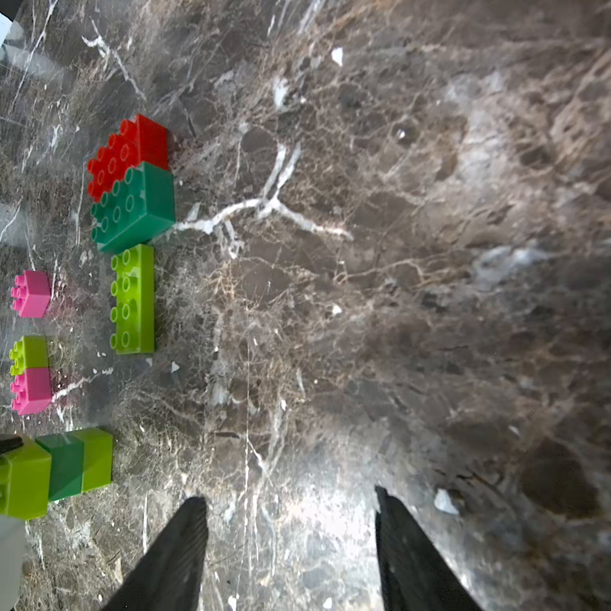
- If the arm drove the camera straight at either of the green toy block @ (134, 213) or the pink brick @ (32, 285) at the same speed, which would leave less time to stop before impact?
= the green toy block
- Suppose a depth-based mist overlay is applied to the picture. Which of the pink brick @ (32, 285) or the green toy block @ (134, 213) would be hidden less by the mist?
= the green toy block
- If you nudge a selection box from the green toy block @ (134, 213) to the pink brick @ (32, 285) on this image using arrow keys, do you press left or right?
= left
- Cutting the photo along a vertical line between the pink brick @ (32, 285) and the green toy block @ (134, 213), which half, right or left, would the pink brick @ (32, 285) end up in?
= left
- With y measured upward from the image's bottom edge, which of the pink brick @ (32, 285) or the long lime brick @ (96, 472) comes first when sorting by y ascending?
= the long lime brick
